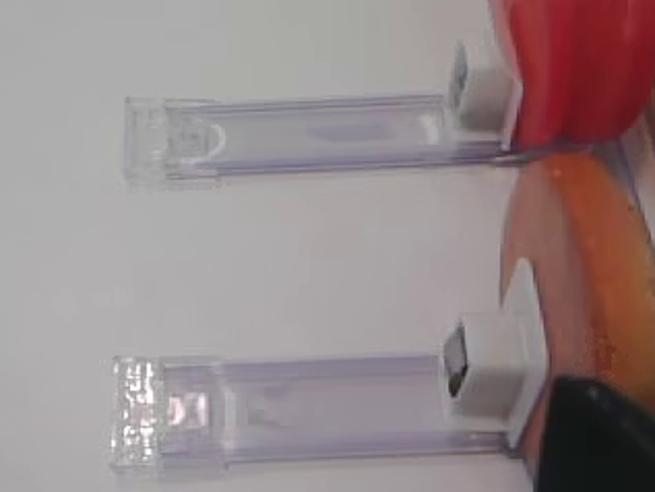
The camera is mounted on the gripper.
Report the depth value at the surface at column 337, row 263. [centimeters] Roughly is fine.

About 37 centimeters

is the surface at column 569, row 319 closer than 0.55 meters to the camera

Yes

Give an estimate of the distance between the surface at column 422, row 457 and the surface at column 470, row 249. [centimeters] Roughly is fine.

About 8 centimeters

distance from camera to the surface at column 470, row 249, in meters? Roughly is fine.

About 0.37 meters

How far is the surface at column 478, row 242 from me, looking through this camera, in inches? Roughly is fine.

About 15 inches

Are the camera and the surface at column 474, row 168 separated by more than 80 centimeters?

No

